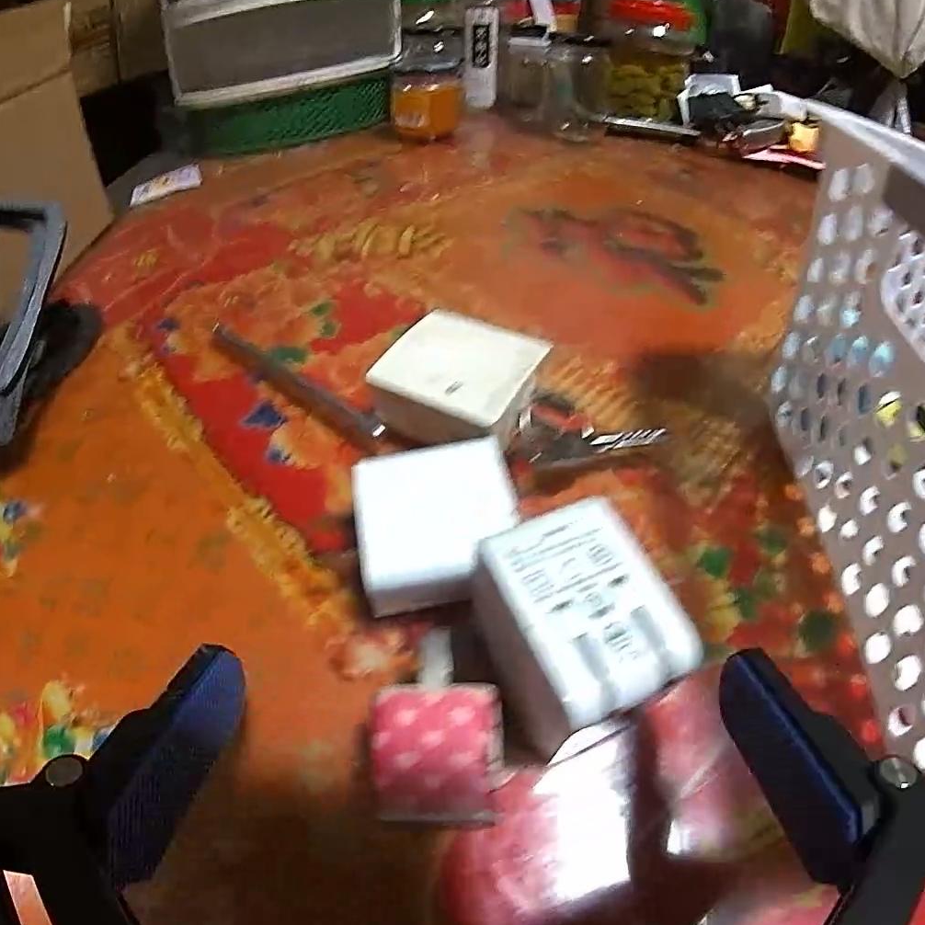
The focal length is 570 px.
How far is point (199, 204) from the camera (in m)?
0.357
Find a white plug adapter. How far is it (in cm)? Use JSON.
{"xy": [587, 615], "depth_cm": 10.8}
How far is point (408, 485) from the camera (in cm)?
15.2
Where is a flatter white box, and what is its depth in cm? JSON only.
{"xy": [458, 376], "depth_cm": 18.3}
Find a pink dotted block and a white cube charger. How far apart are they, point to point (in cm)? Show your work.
Pink dotted block: at (435, 758), depth ≈ 10.2 cm
White cube charger: at (430, 532), depth ≈ 14.3 cm
Offset in the image plane ≈ 4.2 cm
Depth offset = 14.3 - 10.2 = 4.1 cm
Total distance = √(offset in the image plane² + depth offset²) = √(4.2² + 4.1²) = 5.9 cm
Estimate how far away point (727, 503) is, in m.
0.187
